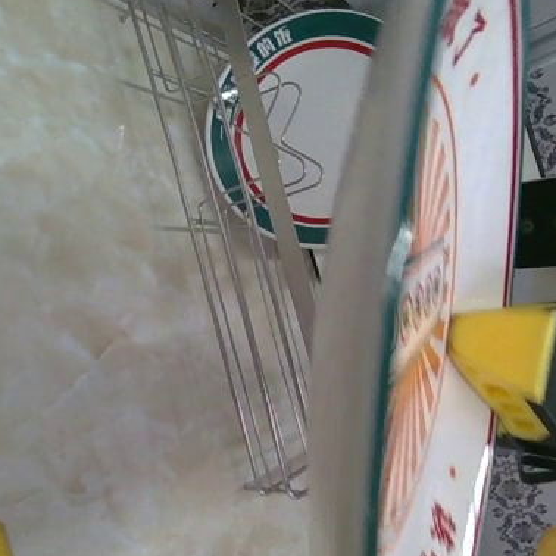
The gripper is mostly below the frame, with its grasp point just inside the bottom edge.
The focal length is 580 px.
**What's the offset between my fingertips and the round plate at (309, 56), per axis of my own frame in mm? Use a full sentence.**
Getting the fingertips onto the round plate at (309, 56) requires moving 28 millimeters to the right, 75 millimeters up and 428 millimeters forward.

